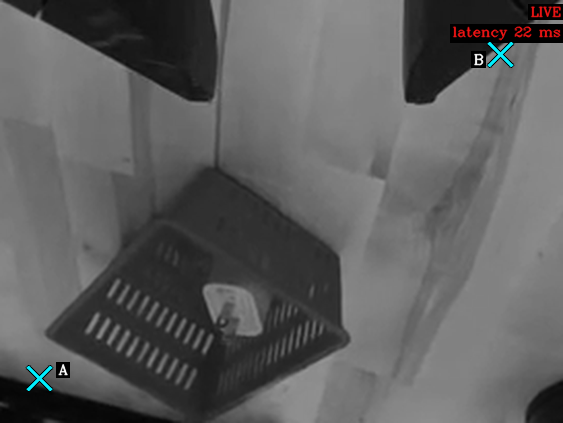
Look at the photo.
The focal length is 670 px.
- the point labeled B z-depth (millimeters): 261
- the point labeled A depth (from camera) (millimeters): 578
